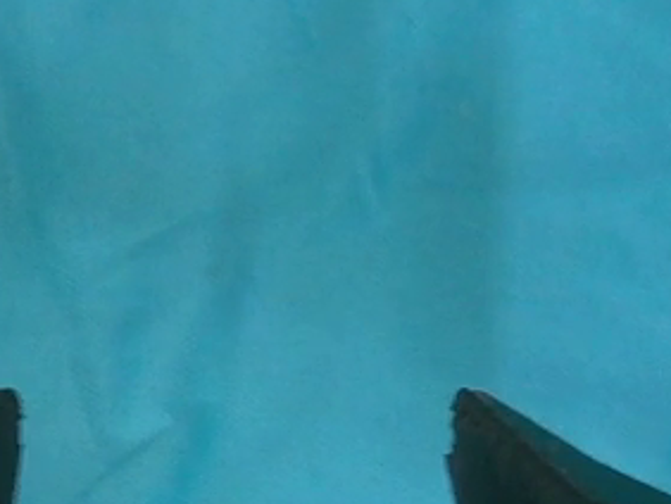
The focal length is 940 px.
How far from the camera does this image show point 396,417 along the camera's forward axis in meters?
0.233

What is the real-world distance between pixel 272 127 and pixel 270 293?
40mm

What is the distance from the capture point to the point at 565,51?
0.736 ft

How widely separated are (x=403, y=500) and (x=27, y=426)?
0.096m

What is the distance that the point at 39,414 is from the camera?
8.72 inches

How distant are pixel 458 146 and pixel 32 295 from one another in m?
0.108

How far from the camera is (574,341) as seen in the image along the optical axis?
0.767 feet

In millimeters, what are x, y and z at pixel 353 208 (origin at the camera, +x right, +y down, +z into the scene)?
(4, -10, 225)

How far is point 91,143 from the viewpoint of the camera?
21.8 centimetres

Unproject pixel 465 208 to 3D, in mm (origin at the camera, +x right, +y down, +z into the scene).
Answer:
(30, -10, 228)

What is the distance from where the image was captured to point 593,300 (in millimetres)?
233

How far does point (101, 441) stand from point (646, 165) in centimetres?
14.7

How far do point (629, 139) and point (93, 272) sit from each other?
0.430ft

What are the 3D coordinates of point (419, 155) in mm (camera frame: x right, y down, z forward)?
(19, -23, 225)

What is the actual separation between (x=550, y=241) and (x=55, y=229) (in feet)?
0.390

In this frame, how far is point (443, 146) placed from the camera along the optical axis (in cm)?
22.5

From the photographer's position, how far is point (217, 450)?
8.97 inches

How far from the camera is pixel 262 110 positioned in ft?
0.724
